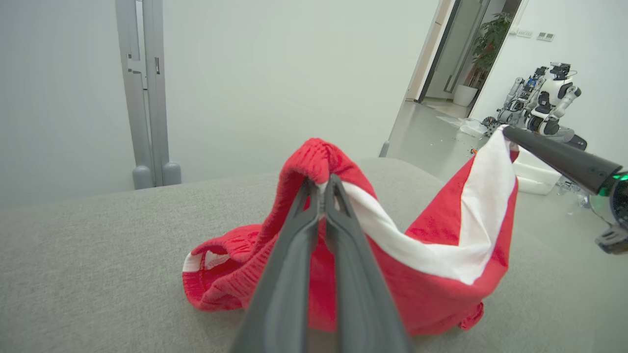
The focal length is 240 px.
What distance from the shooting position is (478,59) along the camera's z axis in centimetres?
434.1

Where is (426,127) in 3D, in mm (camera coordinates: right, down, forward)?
(1313, -480, 2787)

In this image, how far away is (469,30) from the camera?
414.3 cm

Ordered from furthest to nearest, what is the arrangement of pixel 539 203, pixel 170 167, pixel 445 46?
pixel 445 46 → pixel 539 203 → pixel 170 167

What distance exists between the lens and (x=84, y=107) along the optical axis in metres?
0.472

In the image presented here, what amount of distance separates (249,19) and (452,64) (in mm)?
4948

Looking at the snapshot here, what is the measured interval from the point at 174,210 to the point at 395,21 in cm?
92.5

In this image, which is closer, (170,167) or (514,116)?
(170,167)

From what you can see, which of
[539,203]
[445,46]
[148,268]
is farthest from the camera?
[445,46]

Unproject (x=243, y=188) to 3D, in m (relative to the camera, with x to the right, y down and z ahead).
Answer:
(-0.112, 0.031, 0.381)

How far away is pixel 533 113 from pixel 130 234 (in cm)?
307.7

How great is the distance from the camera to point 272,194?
1.236 ft

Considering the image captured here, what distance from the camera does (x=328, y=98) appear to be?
844 millimetres

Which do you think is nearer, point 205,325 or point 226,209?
point 205,325

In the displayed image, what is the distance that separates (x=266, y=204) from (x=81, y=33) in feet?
1.562

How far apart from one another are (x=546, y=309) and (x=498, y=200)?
0.256m

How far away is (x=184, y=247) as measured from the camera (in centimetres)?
25.3

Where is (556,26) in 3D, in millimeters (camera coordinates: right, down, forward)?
(3034, -1786, 2808)

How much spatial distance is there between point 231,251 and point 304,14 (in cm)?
66.8

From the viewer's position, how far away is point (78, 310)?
0.587ft

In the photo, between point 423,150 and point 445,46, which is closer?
point 423,150

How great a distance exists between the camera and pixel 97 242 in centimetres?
23.7

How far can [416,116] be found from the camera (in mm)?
3232
